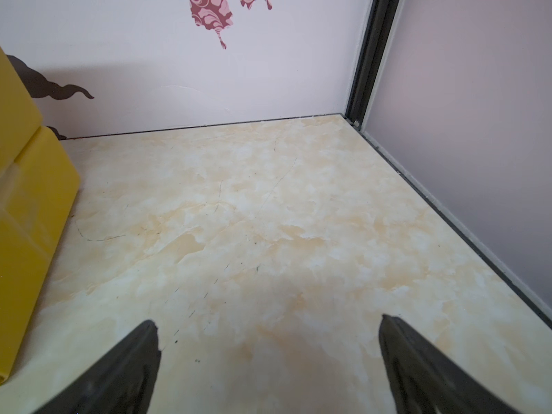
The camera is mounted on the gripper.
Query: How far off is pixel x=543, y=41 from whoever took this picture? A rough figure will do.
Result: ~9 in
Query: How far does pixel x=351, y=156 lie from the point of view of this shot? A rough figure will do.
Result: ~14 in
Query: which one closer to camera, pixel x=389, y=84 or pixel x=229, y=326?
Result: pixel x=229, y=326
